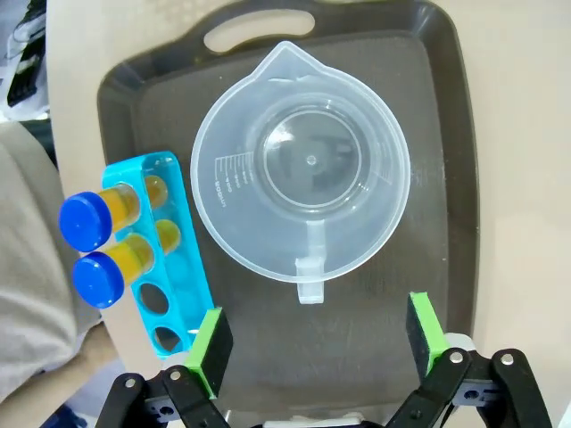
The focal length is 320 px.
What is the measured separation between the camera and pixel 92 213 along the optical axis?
0.514ft

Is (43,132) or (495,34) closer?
(495,34)

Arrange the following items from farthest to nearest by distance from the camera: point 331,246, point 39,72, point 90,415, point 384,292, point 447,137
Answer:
point 90,415 → point 39,72 → point 384,292 → point 447,137 → point 331,246

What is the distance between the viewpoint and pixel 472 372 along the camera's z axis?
8.4 centimetres

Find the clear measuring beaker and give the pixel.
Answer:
(303, 184)

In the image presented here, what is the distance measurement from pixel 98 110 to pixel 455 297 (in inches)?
13.44

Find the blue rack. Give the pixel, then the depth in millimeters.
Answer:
(159,267), 221 millimeters

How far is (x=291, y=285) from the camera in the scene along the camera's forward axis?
27.5 cm

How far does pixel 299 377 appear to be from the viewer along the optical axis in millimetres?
301

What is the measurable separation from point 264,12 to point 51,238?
1.142ft

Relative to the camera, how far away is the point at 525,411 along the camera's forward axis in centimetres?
6.0

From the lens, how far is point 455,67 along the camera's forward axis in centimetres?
19.0

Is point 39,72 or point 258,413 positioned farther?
point 39,72

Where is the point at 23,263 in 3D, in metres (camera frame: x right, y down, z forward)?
(-0.305, 0.051, 0.282)

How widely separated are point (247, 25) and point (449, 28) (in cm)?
15.2

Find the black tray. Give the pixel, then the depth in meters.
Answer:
[451, 134], 0.214 meters

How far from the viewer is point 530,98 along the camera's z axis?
8.20 inches

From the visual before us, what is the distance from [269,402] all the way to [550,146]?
381 millimetres

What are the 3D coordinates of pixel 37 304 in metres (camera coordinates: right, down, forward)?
(-0.299, 0.102, 0.294)

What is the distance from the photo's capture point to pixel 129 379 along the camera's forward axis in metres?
0.093
